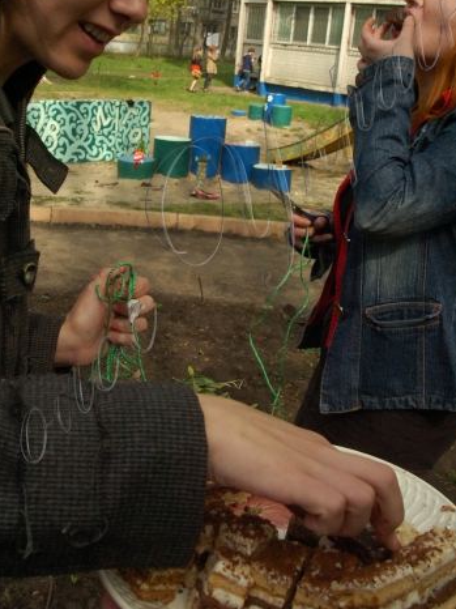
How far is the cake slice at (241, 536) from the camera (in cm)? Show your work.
Edges: (217, 536), (276, 536)
True size ≈ 12.1 cm
Size in the image = 276 - 217 = 59 px
Focal length ≈ 620 px
Distance from the camera = focal length · true size / size in the image = 620 · 12.1 / 59 = 127.2 cm
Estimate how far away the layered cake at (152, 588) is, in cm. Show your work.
Edges: (119, 574), (186, 572)
True size ≈ 11.9 cm
Size in the image = √((186 - 119)² + (574 - 572)²) = 67 px
Distance from the camera = focal length · true size / size in the image = 620 · 11.9 / 67 = 110.1 cm
